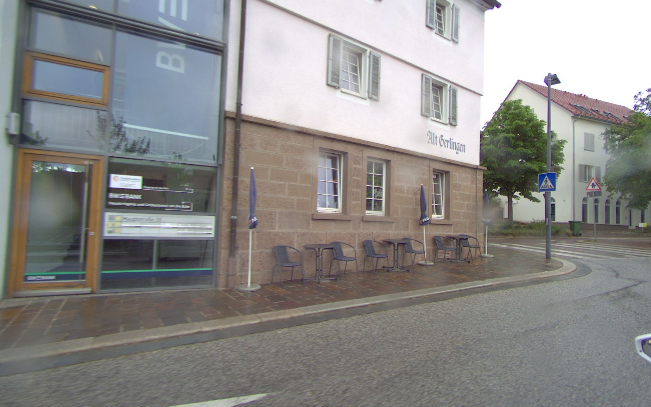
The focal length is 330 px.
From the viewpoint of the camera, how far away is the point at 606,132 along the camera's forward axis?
28039mm

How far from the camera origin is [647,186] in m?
16.6

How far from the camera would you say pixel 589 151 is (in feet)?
108

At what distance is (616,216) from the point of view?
3456 cm

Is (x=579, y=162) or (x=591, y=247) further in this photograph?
(x=579, y=162)

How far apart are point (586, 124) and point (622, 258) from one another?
28634 millimetres

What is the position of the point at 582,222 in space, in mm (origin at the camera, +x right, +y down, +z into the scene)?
(24547, 1547, 32266)

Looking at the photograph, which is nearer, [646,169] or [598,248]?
[598,248]

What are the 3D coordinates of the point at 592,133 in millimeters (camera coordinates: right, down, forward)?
(26420, -6921, 33294)

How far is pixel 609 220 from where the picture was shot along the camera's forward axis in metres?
33.9

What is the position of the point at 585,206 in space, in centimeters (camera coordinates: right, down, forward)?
(2511, 3, 3256)

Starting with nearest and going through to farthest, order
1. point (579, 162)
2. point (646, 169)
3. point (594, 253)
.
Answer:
1. point (594, 253)
2. point (646, 169)
3. point (579, 162)

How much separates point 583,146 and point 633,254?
86.0 feet

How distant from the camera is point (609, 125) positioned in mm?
28144

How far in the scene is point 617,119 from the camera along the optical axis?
34364 mm

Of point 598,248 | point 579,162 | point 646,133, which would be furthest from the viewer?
point 579,162

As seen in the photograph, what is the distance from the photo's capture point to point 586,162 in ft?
108

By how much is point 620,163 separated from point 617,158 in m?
0.75

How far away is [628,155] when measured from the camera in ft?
56.1

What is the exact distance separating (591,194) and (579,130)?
20.1 ft

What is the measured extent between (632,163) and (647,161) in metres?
0.83

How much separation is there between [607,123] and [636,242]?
24.8 m

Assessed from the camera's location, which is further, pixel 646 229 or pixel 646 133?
pixel 646 229
